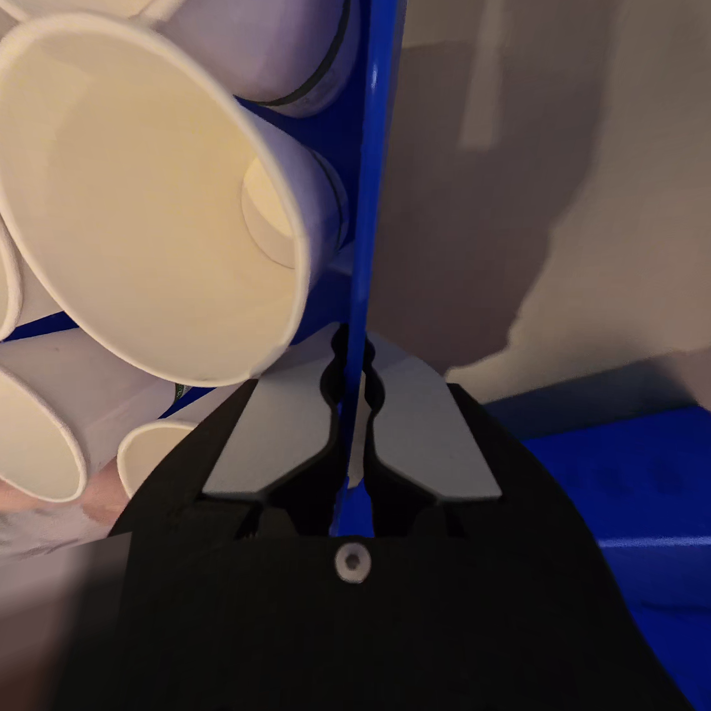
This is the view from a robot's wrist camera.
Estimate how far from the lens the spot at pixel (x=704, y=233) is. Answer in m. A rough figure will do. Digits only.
0.16
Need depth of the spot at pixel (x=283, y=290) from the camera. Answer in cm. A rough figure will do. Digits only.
14
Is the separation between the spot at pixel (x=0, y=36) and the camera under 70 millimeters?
No
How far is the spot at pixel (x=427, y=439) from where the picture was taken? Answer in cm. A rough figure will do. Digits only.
8
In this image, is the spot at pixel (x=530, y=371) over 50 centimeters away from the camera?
No
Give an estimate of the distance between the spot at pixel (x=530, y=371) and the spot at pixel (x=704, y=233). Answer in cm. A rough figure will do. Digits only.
11
